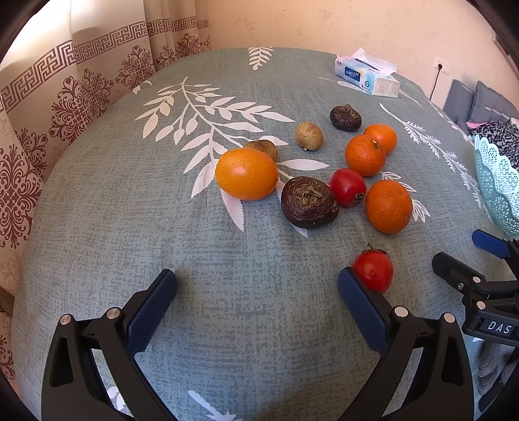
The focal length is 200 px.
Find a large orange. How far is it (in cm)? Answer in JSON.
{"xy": [246, 173], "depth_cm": 12.5}
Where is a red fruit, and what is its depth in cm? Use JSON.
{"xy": [346, 183], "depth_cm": 13.1}
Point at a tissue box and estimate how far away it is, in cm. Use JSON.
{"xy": [357, 72], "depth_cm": 28.2}
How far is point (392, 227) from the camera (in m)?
0.114
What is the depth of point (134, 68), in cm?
33.3
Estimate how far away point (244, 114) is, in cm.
21.9
